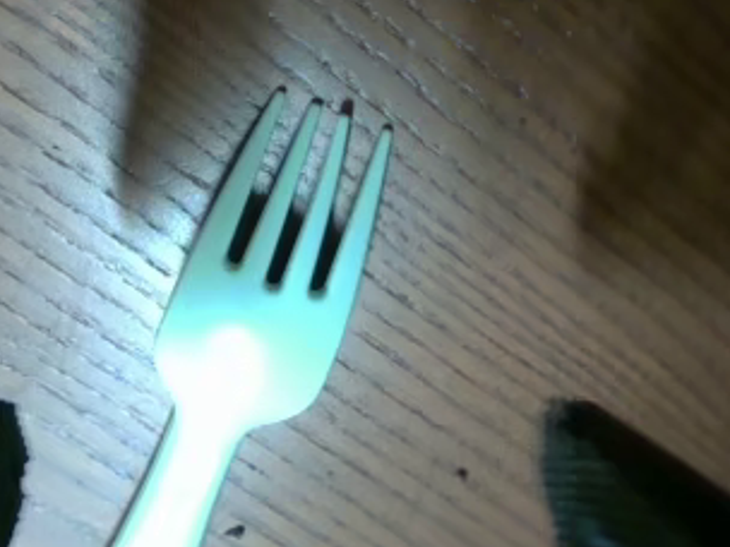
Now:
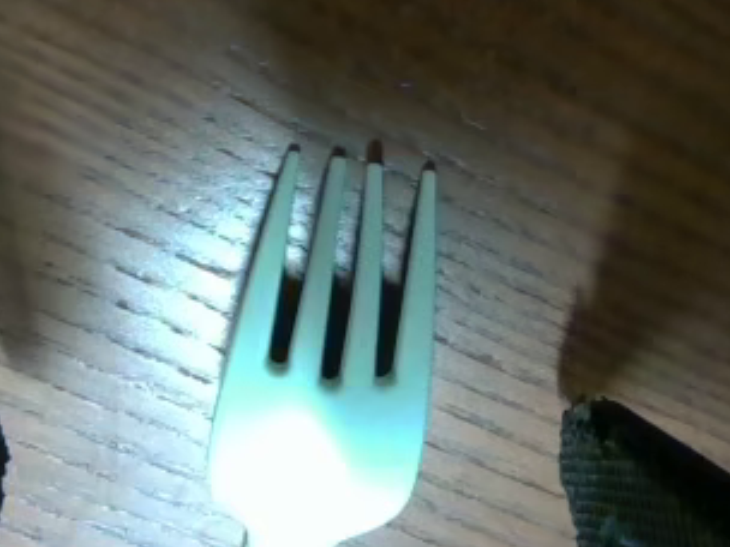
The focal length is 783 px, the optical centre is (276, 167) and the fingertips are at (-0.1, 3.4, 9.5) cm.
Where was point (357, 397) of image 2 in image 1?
[291, 303]
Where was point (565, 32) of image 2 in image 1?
[518, 38]
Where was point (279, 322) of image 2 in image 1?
[240, 229]
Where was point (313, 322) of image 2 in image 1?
[268, 235]
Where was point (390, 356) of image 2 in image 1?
[325, 276]
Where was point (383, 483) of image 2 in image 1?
[292, 388]
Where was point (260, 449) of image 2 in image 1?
[200, 341]
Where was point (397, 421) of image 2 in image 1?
[316, 336]
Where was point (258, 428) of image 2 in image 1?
[201, 321]
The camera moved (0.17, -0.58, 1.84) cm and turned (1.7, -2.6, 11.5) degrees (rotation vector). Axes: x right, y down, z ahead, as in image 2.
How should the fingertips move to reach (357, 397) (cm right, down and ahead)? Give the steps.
In image 1: (291, 303)
Lens distortion: small
Corrected for the turn = (291, 303) rotated by (-1.7, 2.6, -11.5) degrees = (356, 318)
Parallax in y = 318 - 397 = -79 px
Pixels from centre = 318 - 167 = 151 px
Depth = (focal length * move down - pixels from centre * move ahead) / parallax = (783 * (-0.58) - 151 * 1.84) / (-79) = (-454.14 - 277.84) / (-79) = -731.98 / (-79) = 9.3 cm
Right of the camera = (x - centre x) * depth / focal length = (357 - 276) * 9.3 / 783 = 1.0 cm
Down from the camera = (y - centre y) * depth / focal length = (397 - 167) * 9.3 / 783 = 2.7 cm
From the fingertips = (right, down, depth) - fingertips = (1.0, 2.7, 9.3) - (-0.1, 3.4, 9.5) = (1.1, -0.7, -0.2) cm
Between the fingers? yes
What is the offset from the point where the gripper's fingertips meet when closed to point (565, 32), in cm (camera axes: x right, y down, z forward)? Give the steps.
In image 1: (518, 38)
Lens distortion: small
Corrected for the turn = (518, 38) rotated by (-1.7, 2.6, -11.5) degrees = (527, 10)
Parallax in x = 527 - 565 = -38 px
Pixels from centre = 527 - 276 = 251 px
Depth = (focal length * move right - pixels from centre * move ahead) / parallax = (783 * 0.17 - 251 * 1.84) / (-38) = (133.11 - 461.84) / (-38) = -328.73 / (-38) = 8.7 cm
Right of the camera = (x - centre x) * depth / focal length = (565 - 276) * 8.7 / 783 = 3.2 cm
Down from the camera = (y - centre y) * depth / focal length = (32 - 167) * 8.7 / 783 = -1.5 cm
From the fingertips = (right, down, depth) - fingertips = (3.2, -1.5, 8.7) - (-0.1, 3.4, 9.5) = (3.3, -4.9, -0.8) cm
Between the fingers? no
